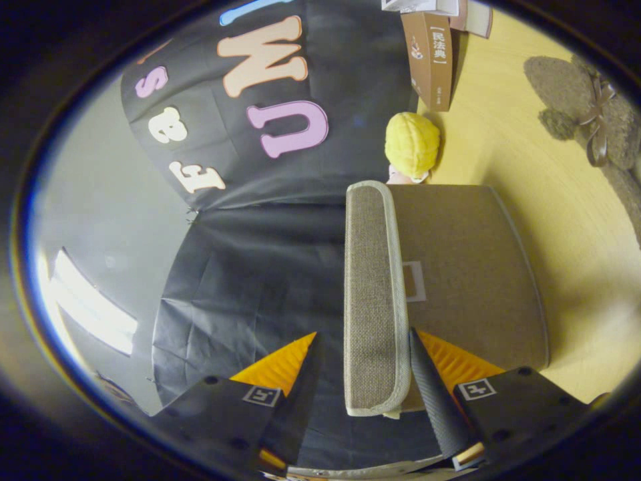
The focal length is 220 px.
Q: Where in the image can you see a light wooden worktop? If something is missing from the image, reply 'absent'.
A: (534,167)
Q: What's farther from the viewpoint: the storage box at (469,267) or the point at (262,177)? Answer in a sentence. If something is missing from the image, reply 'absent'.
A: It's the point at (262,177).
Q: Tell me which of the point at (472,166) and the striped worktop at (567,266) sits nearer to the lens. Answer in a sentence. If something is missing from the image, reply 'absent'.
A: absent
